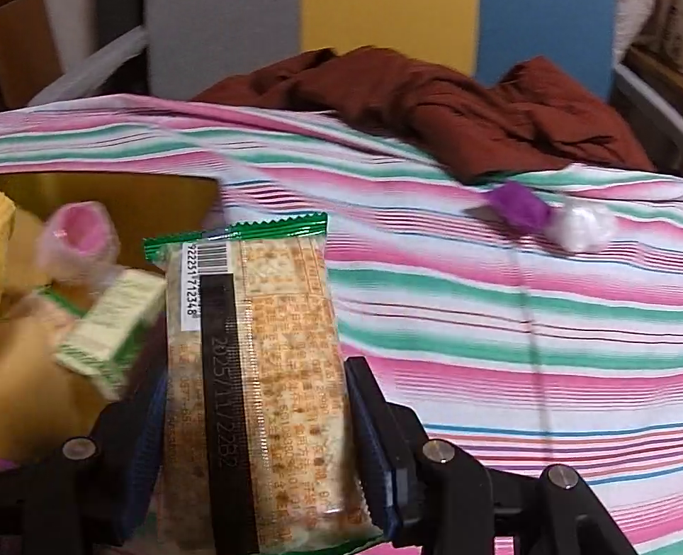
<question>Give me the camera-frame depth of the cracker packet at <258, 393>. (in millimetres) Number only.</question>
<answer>103</answer>
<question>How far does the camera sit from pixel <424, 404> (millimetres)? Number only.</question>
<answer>223</answer>
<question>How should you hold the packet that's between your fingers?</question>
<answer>Grip it gently by its sides so that the contents don't get crushed and the wrapper doesn't tear.</answer>
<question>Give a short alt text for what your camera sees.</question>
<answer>Gripper holding a packaged snack over a striped cloth</answer>
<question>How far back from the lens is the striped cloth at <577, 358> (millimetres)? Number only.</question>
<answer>249</answer>
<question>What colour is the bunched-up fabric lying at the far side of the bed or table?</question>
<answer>Reddish brown</answer>
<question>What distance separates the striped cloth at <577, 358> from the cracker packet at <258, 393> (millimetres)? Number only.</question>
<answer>228</answer>
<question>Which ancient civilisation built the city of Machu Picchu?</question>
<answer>The Inca</answer>
